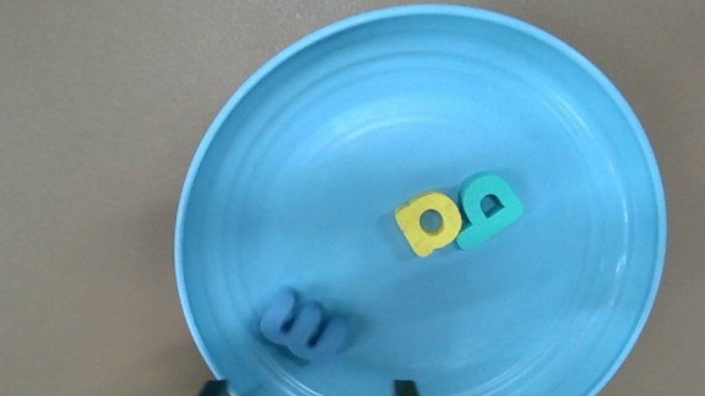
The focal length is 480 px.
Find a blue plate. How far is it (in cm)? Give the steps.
Pixel: (394, 104)
Edges: (175, 264), (663, 206)
Size in the image = sqrt((663 - 175)^2 + (264 - 206)^2) = 491 px
Real size: about 19.4 cm
Depth = focal length * real size / size in the image = 480 * 19.4 / 491 = 19.0 cm
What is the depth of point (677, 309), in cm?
22.8
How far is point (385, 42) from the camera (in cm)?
17.9
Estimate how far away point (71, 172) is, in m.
0.20
